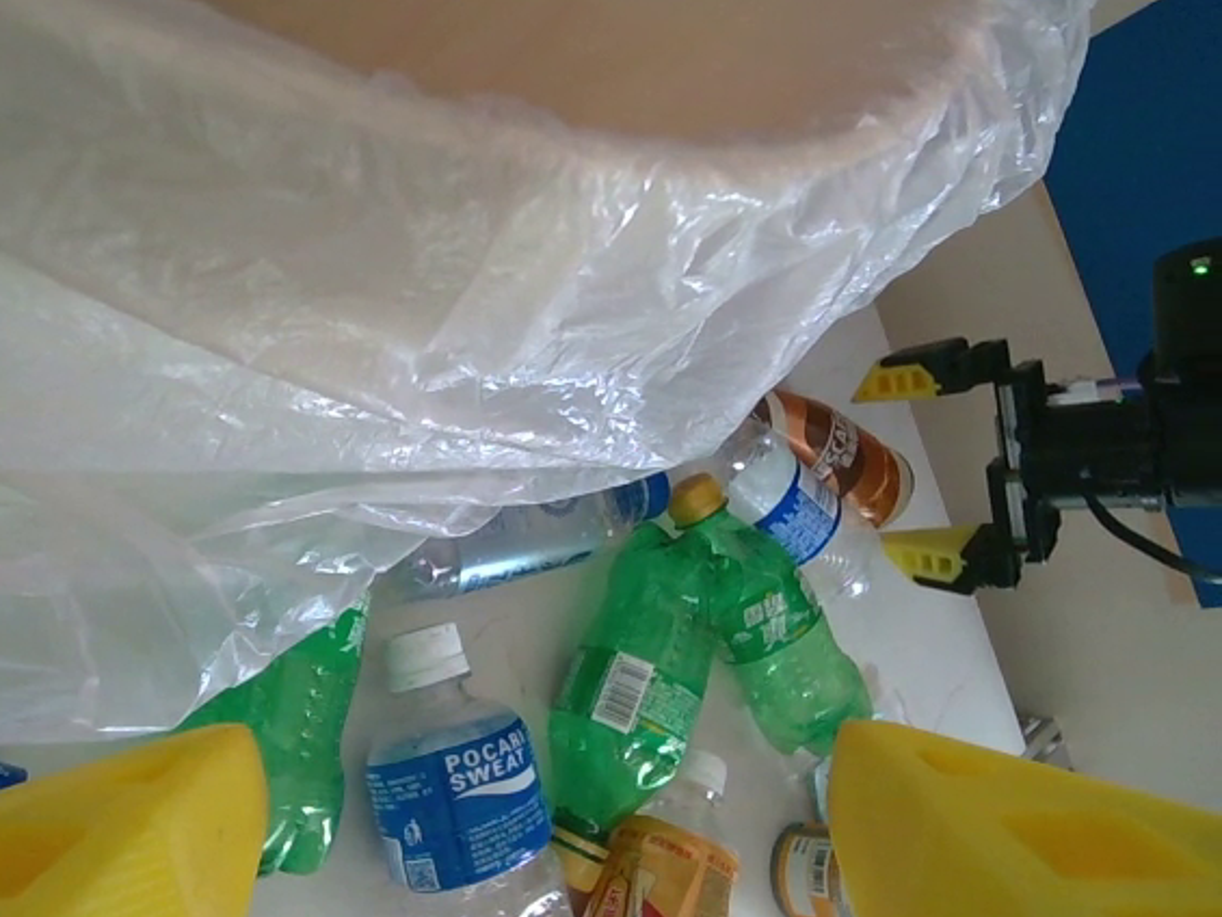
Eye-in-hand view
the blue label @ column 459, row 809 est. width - 0.059 metres
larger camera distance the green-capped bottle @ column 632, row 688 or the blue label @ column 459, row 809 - The green-capped bottle
